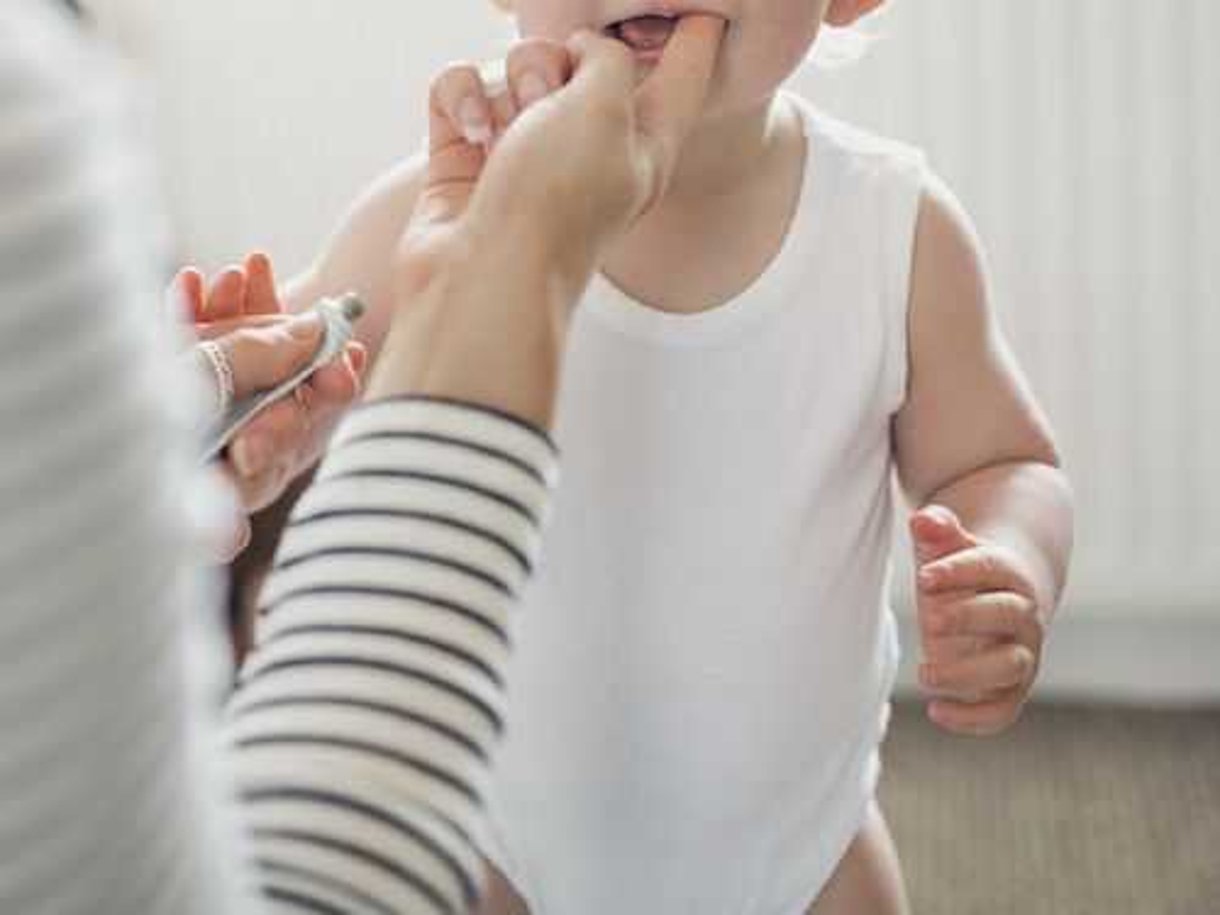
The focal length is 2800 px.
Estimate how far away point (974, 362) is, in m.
1.024
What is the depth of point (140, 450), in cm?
54.1
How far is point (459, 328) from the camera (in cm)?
64.0
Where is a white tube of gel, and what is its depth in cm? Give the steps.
Position in the image: (269, 396)
Edges: (203, 455), (362, 303)
Apparent size = √((362 - 203)² + (455 - 303)²) = 220 px
Real size ≈ 7.0 cm
Distance = focal length · real size / apparent size = 2800 · 7.0 / 220 = 89.1 cm
